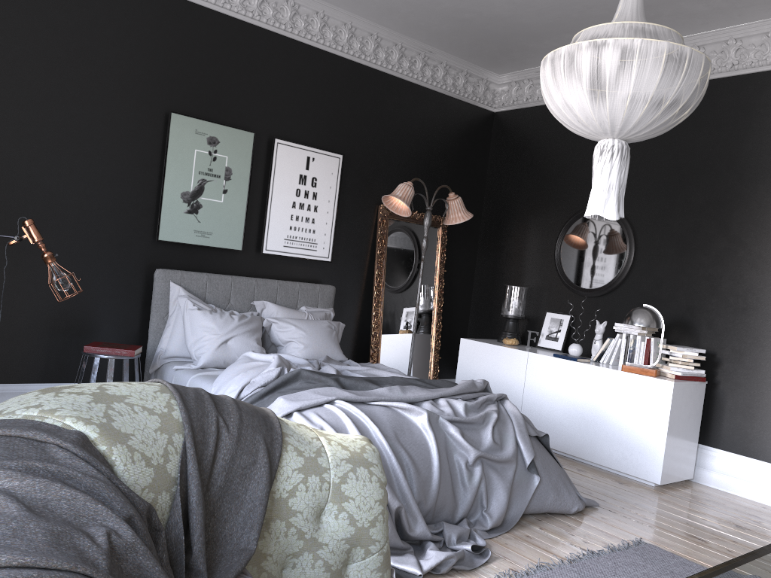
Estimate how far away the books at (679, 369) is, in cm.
570.6
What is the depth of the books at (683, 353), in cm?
571.8
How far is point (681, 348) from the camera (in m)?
5.68
